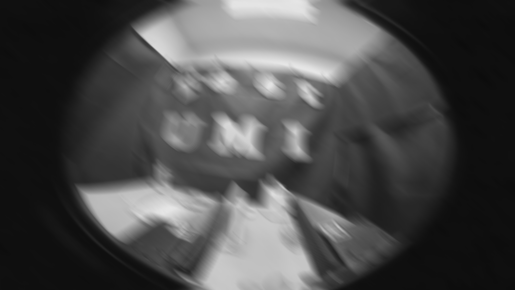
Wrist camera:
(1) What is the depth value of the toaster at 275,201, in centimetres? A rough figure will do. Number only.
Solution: 56
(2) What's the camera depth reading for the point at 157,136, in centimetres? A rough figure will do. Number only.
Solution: 84
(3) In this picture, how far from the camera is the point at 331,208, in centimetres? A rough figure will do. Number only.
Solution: 89
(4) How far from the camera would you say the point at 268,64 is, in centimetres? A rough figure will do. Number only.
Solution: 112
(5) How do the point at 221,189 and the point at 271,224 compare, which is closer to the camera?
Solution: point at 271,224
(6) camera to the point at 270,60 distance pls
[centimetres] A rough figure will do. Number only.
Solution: 115
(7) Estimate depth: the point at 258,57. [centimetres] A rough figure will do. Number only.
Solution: 114
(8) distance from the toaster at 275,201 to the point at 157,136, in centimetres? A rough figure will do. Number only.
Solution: 107
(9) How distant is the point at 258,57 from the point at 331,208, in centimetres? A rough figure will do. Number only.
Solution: 195
